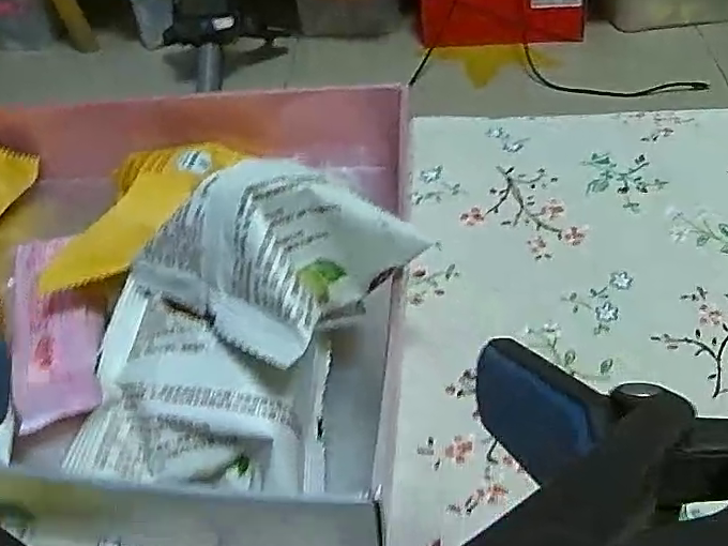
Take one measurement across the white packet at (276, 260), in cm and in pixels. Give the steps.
True size: about 5.6 cm
Edge pixels: (223, 338), (332, 180)
Size in pixels = sqrt((332 - 223)^2 + (338 - 180)^2) = 192 px
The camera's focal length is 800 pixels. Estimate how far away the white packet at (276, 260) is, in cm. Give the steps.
Distance = focal length * true size / size in pixels = 800 * 5.6 / 192 = 23.3 cm
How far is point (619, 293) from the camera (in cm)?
28.5
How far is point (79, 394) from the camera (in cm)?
25.8
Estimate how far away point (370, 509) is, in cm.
19.0
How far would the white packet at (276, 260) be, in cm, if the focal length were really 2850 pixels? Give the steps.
Distance = focal length * true size / size in pixels = 2850 * 5.6 / 192 = 83.1 cm
